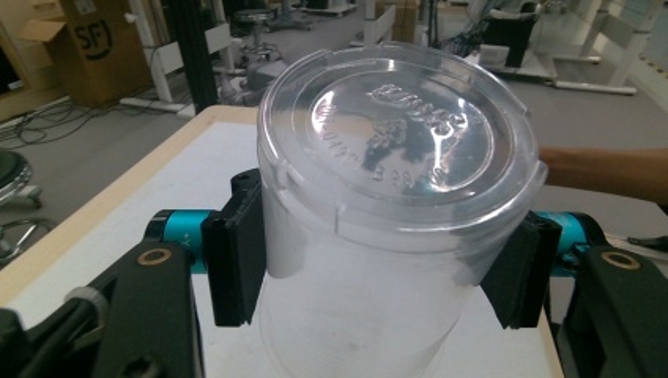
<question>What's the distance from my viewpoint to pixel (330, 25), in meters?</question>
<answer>4.118 m</answer>
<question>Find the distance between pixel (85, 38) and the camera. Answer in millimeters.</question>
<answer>2018 mm</answer>
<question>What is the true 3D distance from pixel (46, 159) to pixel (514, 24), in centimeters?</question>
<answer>318.2 cm</answer>
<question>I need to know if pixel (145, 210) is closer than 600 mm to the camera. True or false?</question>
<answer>true</answer>
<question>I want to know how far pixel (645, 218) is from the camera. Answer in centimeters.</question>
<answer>141.1 cm</answer>
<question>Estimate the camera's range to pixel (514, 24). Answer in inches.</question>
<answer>102.3 in</answer>
